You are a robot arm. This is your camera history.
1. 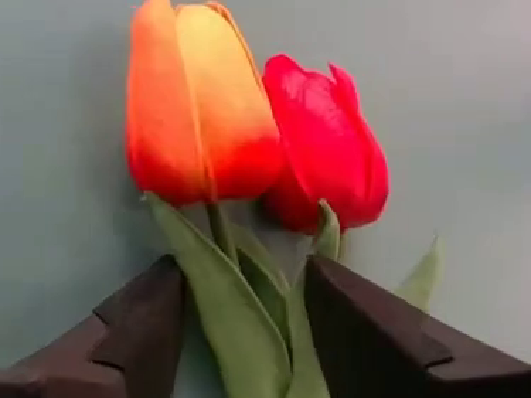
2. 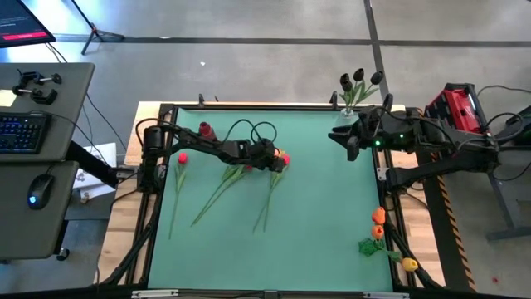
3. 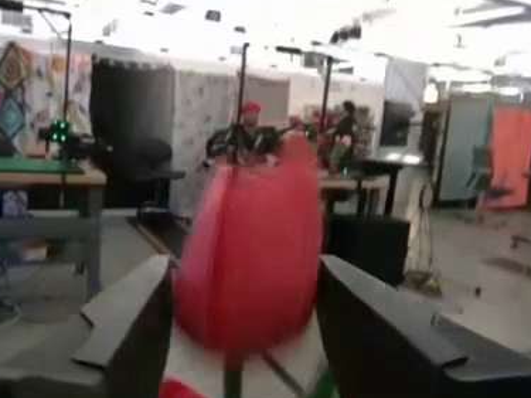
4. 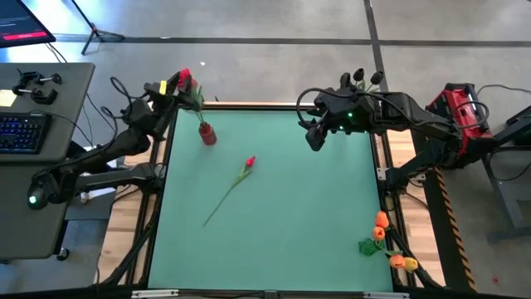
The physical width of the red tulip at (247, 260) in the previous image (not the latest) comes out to 0.03 meters.
